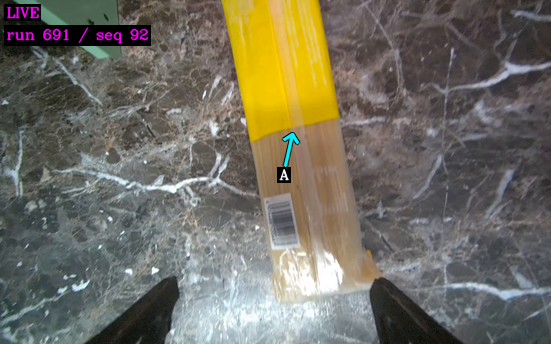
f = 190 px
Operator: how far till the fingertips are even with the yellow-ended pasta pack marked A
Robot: 8.9 cm
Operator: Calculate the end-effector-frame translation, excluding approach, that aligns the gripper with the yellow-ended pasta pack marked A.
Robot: Right 1.7 cm / up 4.7 cm
